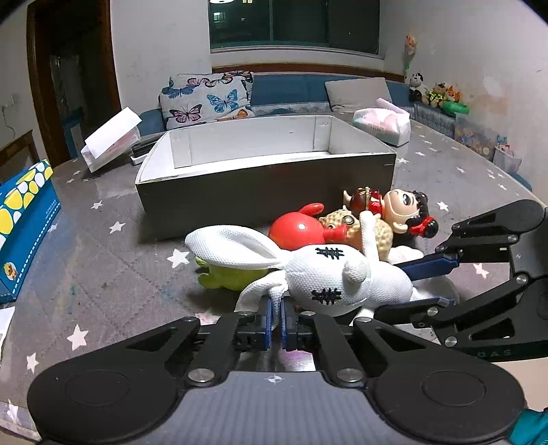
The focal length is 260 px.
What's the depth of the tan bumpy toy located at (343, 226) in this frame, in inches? 8.0
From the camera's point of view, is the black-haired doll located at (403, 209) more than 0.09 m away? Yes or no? yes
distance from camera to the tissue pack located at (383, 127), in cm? 48.4
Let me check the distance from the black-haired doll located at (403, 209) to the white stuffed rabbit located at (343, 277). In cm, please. 12.4
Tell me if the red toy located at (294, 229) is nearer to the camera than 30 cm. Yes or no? yes
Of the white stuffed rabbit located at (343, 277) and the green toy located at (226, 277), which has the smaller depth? white stuffed rabbit
